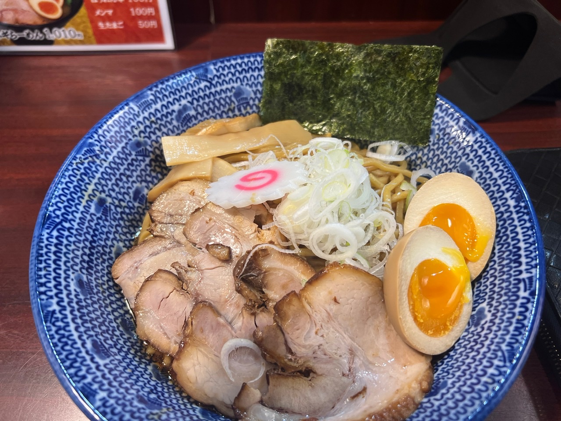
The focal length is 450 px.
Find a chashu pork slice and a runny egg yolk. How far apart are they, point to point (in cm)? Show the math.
Chashu pork slice: pixel (226, 228), depth: about 20.6 cm
Runny egg yolk: pixel (437, 295), depth: about 17.8 cm
Offset across the image: about 9.1 cm
Depth offset = 20.6 - 17.8 = 2.8 cm
Total distance = sqrt(offset across the image^2 + depth offset^2) = sqrt(9.1^2 + 2.8^2) = 9.5 cm
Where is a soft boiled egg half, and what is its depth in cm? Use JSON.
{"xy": [427, 290], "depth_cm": 17.5}
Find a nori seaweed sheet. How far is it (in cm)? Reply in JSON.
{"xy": [352, 89], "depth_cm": 25.0}
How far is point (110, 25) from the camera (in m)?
0.31
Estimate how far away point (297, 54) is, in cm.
25.0
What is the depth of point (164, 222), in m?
0.22
